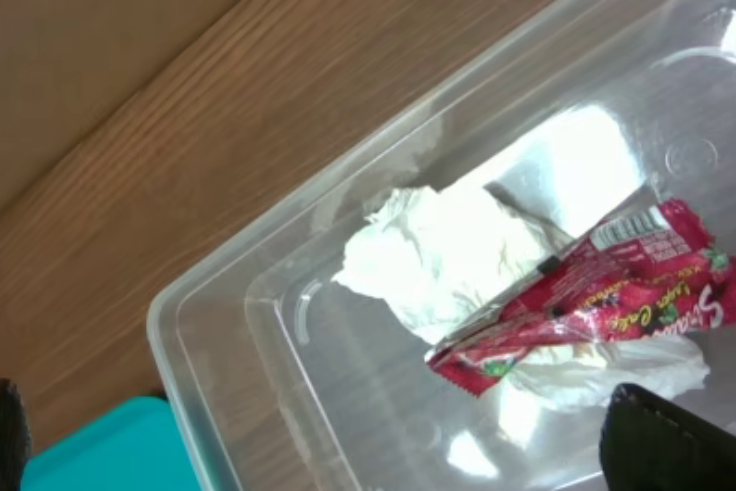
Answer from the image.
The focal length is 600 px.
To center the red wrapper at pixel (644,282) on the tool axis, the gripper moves 137 mm right and 66 mm down.
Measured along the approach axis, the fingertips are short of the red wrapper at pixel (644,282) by 141 mm.
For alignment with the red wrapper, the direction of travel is right.
